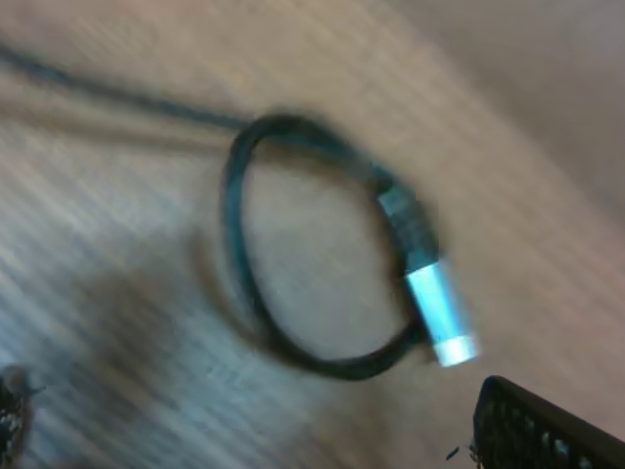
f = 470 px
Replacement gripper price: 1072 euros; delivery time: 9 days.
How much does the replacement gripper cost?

The replacement gripper costs 1072 euros.

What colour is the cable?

Black

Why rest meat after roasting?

Resting lets the juices settle so the meat stays moist when cut.

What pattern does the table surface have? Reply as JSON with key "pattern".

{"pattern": "wood grain"}

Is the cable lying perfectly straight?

No, the cable is curled into a loop.

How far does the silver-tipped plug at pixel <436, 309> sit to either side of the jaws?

right by 5.3 centimetres

